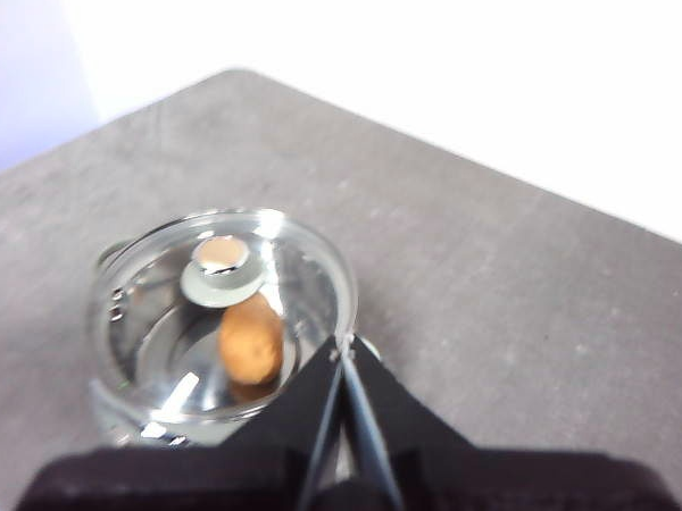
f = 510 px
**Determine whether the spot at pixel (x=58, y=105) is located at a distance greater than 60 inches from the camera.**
No

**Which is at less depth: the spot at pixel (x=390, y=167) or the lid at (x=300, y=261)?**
lid at (x=300, y=261)

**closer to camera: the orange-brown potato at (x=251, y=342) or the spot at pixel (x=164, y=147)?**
orange-brown potato at (x=251, y=342)

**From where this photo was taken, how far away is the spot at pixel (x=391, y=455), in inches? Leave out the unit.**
2.9

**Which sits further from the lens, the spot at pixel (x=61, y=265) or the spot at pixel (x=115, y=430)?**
spot at pixel (x=61, y=265)

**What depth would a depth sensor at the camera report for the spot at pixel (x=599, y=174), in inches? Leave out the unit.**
30.1

